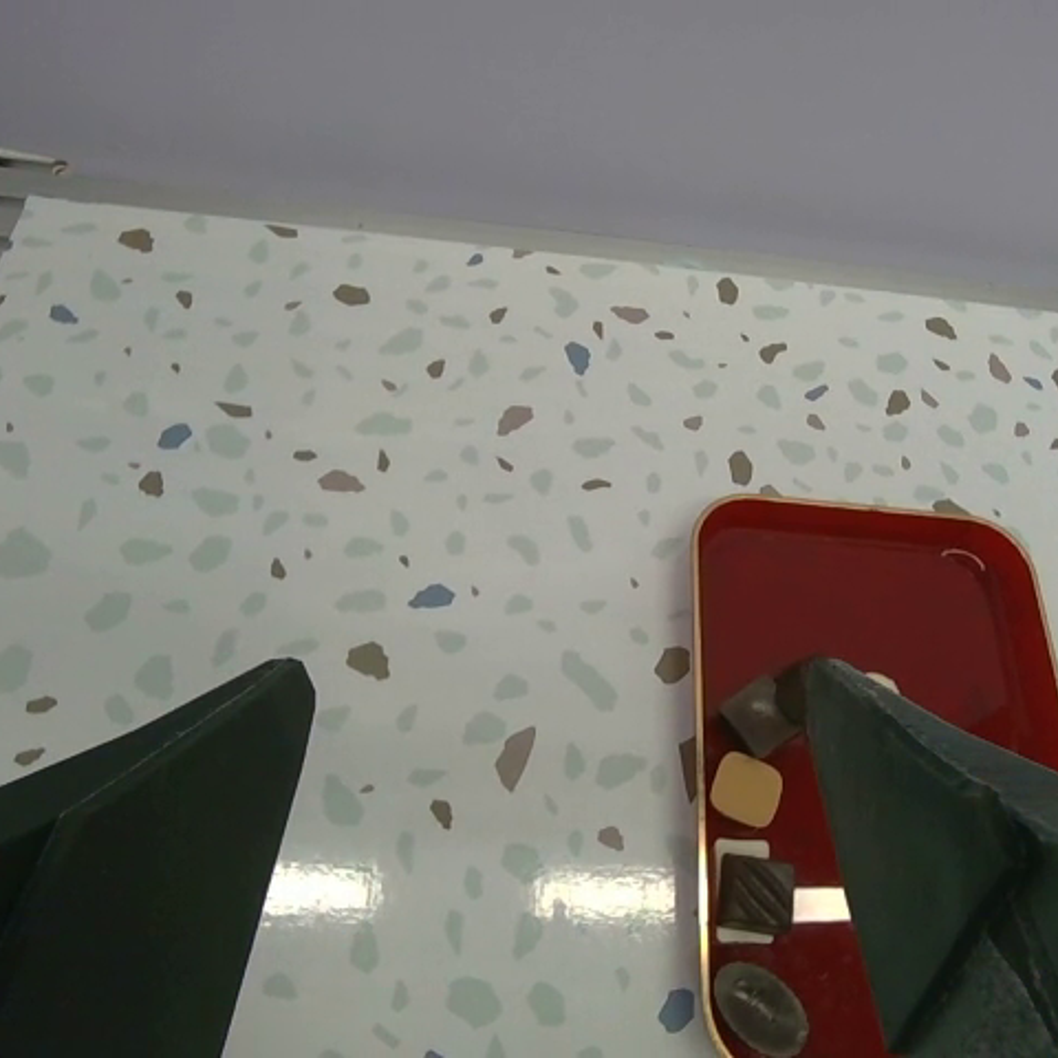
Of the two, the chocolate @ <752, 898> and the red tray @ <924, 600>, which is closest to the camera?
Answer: the chocolate
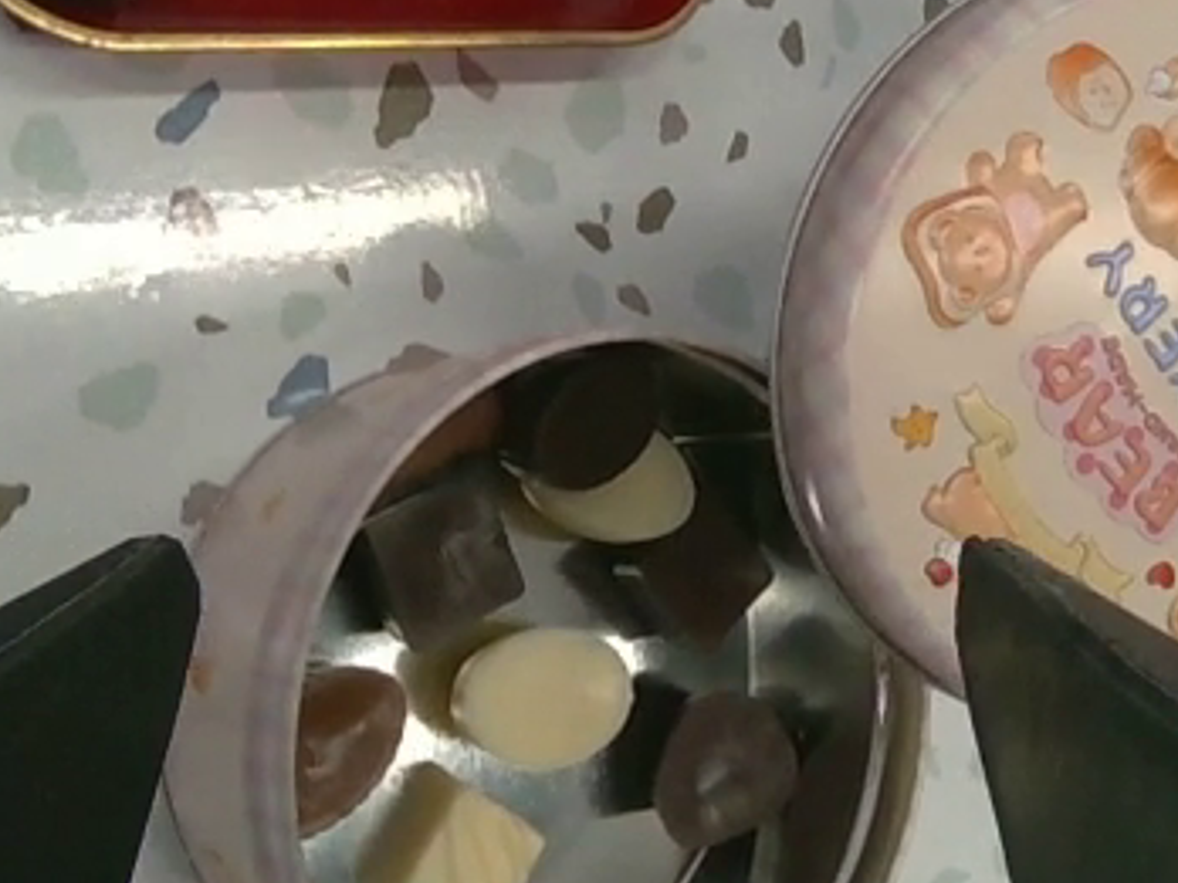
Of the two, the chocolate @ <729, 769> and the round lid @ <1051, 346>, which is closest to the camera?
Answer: the round lid
